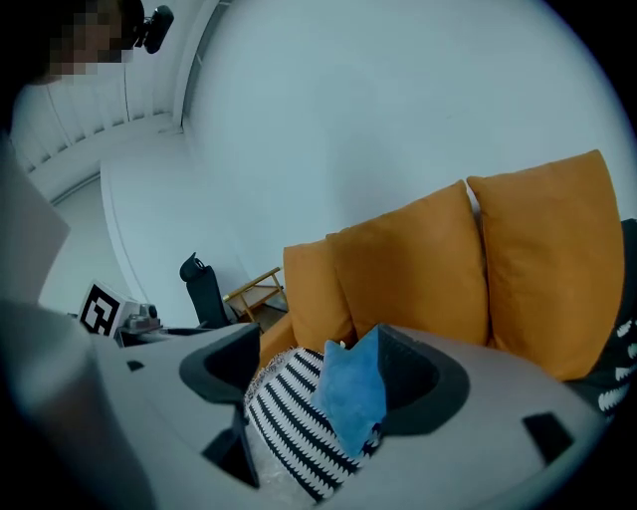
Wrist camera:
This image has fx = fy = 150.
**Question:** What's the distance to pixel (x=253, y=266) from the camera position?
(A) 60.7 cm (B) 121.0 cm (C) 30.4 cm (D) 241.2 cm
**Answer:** B

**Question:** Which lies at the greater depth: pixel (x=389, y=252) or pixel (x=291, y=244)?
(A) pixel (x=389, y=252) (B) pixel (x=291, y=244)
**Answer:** B

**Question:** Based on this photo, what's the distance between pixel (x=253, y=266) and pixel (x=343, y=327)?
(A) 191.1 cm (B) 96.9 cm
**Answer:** B

